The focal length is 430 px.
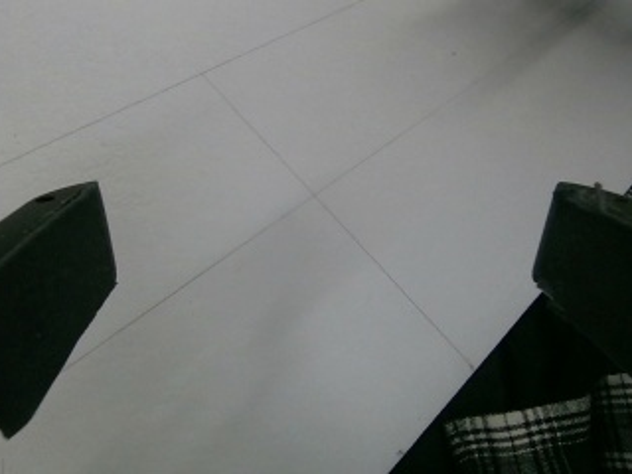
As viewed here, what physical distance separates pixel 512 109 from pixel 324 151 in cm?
13.1

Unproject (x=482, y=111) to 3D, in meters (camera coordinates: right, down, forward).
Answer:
(0.101, -0.076, 0.264)

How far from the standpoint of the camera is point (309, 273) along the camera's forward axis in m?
0.193

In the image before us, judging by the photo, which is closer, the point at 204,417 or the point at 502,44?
the point at 204,417

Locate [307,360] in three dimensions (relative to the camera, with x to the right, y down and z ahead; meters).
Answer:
(-0.004, 0.051, 0.176)

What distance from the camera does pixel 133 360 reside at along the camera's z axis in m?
0.160

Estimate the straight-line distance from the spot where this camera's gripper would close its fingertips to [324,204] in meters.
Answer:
0.103

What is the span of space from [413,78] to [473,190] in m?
0.081

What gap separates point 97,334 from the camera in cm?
16.1

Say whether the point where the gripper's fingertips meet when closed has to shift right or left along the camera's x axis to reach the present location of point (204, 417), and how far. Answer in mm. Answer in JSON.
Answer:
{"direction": "left", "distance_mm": 41}

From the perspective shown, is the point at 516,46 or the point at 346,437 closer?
the point at 346,437

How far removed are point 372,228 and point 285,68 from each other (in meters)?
0.107

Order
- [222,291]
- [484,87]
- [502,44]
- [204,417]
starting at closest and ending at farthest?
1. [204,417]
2. [222,291]
3. [484,87]
4. [502,44]

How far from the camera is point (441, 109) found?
0.256 meters

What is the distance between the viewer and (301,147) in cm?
22.2

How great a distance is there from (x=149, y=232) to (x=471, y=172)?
172mm

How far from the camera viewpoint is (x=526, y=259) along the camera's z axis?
22.4 centimetres

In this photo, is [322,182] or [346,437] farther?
[322,182]

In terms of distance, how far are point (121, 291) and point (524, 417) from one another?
192mm

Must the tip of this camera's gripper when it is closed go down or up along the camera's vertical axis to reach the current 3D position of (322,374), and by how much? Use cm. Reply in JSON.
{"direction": "down", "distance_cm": 6.1}

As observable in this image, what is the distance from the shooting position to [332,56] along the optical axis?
0.255 m

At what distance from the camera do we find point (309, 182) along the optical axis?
0.214 m

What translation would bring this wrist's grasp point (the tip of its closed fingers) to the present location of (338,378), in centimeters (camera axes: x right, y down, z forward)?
(0.9, 6.2, 6.8)

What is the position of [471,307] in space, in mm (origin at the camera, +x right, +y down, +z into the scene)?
(73, 33, 205)

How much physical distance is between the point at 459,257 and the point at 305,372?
0.317 ft

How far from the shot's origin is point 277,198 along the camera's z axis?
0.674 feet

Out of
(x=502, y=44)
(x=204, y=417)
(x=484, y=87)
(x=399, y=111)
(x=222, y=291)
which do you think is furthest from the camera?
(x=502, y=44)
